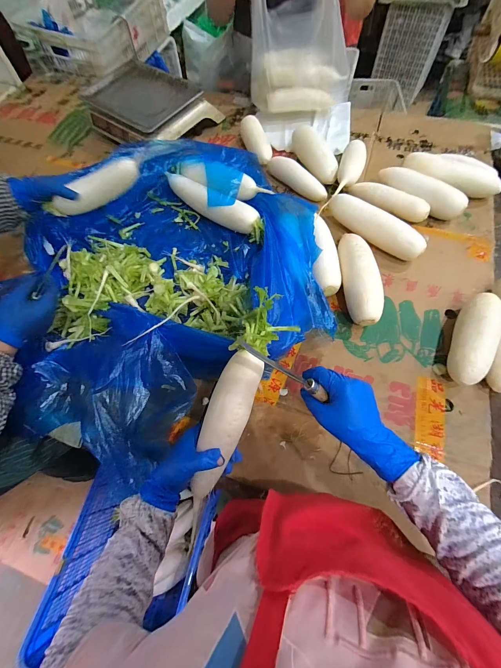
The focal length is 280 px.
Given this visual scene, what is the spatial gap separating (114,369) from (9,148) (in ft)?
3.219

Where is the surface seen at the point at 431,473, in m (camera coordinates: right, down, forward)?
(0.202, 0.155, 0.307)

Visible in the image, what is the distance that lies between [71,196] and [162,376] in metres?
0.426

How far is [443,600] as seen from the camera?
0.721ft

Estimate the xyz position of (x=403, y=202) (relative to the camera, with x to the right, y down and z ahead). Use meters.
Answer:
(0.374, -0.322, 0.675)

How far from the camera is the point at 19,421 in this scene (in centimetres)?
54.3

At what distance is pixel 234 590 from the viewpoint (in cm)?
22.8

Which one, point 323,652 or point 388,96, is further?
point 388,96

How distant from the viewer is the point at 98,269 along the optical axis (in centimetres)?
61.9

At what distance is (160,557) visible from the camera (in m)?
0.387

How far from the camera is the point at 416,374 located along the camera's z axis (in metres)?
0.537

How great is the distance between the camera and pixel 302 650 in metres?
0.185

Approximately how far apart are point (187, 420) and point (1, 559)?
1315mm

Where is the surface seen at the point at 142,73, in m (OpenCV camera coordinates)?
(-0.347, -0.833, 0.882)

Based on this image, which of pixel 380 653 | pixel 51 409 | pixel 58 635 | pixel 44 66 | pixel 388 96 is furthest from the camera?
pixel 388 96

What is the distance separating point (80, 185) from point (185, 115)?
0.469 m

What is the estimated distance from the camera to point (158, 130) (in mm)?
786

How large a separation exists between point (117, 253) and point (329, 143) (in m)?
0.695

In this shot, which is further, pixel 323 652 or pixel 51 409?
pixel 51 409

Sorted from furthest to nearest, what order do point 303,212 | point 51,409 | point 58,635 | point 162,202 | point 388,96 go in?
point 388,96
point 162,202
point 303,212
point 51,409
point 58,635

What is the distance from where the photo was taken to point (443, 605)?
212mm

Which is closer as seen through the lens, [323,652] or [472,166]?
[323,652]

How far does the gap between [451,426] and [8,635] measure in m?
1.674
